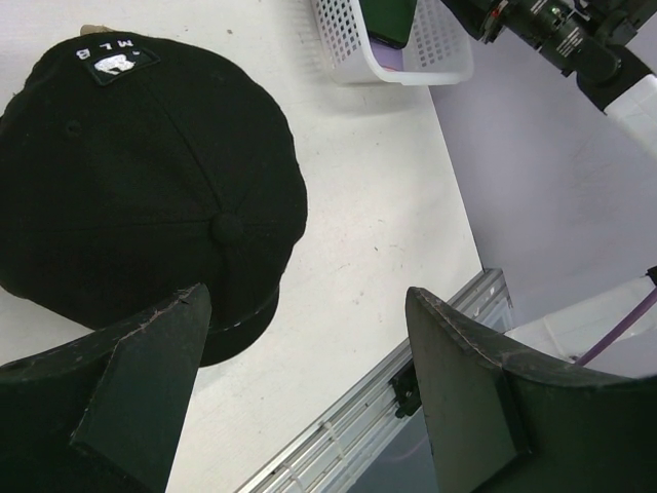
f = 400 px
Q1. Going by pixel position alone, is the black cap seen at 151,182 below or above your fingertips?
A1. The black cap seen at 151,182 appears above the fingertips in the photo.

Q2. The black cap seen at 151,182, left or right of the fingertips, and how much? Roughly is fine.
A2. 7 cm left or so.

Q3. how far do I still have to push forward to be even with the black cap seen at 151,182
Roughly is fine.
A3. The black cap seen at 151,182 is 5 cm ahead.

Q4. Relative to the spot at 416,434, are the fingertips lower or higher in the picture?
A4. In the picture, the fingertips appear higher than the spot at 416,434.

